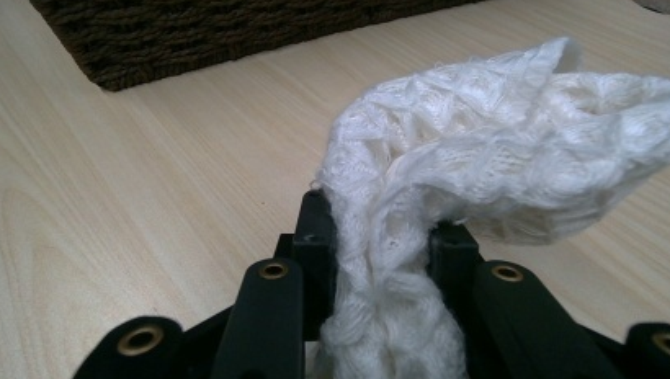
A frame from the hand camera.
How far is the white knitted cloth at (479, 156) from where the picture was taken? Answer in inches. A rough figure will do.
3 inches

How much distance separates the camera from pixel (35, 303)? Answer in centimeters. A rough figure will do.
15 centimeters

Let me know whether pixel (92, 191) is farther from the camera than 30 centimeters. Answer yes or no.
no

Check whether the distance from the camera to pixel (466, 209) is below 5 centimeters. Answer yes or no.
no

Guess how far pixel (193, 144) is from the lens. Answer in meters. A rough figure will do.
0.20 meters

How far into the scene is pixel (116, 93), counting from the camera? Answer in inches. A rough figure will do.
9 inches

